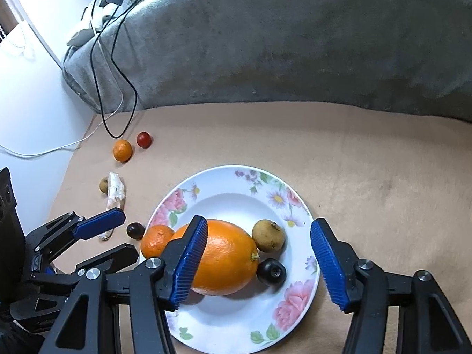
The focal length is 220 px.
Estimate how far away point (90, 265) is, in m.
0.11
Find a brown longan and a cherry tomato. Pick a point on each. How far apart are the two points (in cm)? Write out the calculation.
Brown longan: at (269, 235), depth: about 16.7 cm
Cherry tomato: at (143, 139), depth: about 31.0 cm
Offset across the image: about 21.6 cm
Depth offset = 31.0 - 16.7 = 14.3 cm
Straight-line distance = sqrt(offset across the image^2 + depth offset^2) = sqrt(21.6^2 + 14.3^2) = 25.9 cm
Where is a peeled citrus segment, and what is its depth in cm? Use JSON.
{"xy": [116, 190], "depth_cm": 26.7}
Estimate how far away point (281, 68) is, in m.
0.23
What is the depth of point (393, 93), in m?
0.20
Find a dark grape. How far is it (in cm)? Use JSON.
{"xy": [134, 229], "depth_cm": 22.7}
